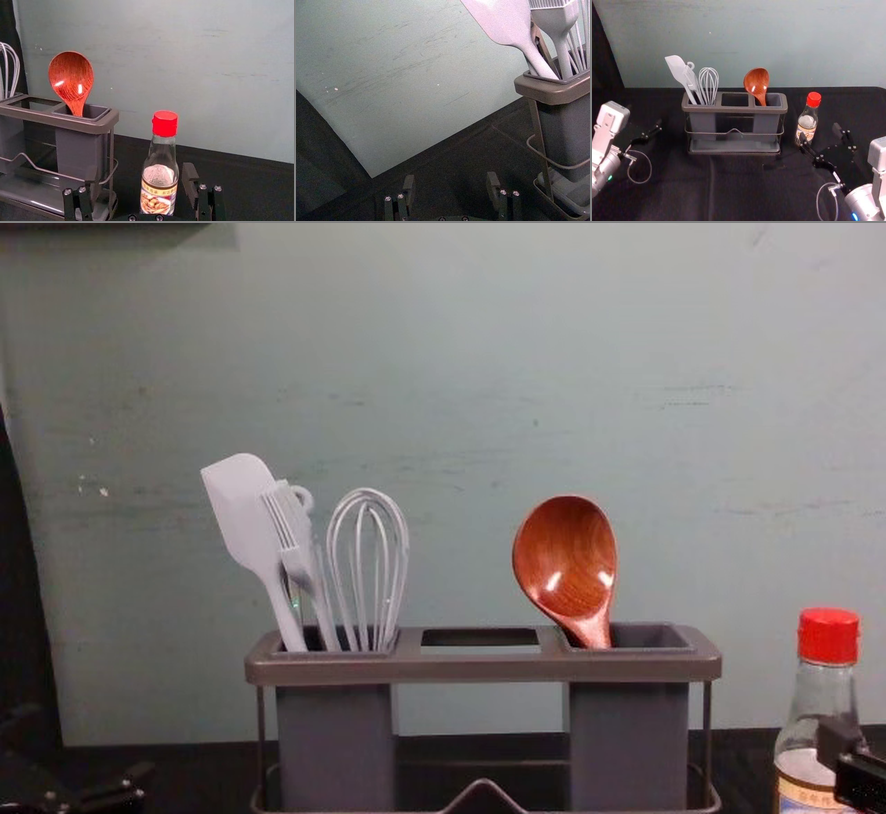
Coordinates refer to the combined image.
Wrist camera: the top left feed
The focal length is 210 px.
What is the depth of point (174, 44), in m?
0.746
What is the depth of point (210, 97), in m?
0.760
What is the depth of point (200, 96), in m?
0.769
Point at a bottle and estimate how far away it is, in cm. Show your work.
Location: (160, 171)
Edges: (144, 161), (178, 164)
Size in the image = √((178 − 144)² + (164 − 161)²) = 34 px
True size ≈ 4.1 cm
Depth = focal length × true size / size in the image = 210 × 4.1 / 34 = 25.3 cm
